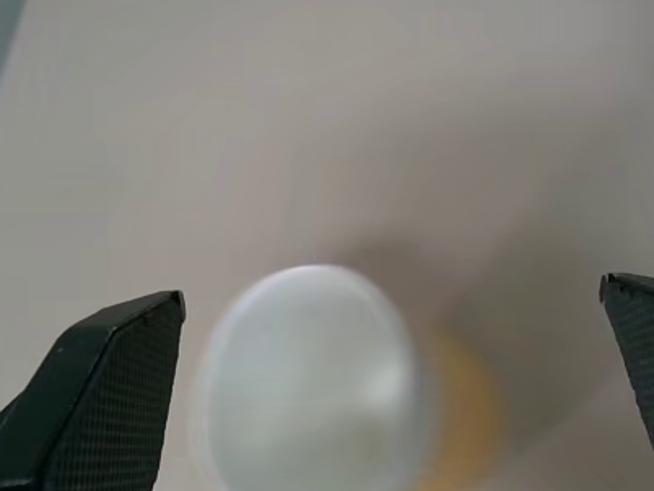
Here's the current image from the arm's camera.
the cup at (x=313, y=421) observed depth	19.1 cm
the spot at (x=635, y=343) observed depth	9.7 cm
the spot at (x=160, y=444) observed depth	9.3 cm
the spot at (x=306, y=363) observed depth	19.5 cm
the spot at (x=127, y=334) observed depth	8.0 cm
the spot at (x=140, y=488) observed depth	8.3 cm
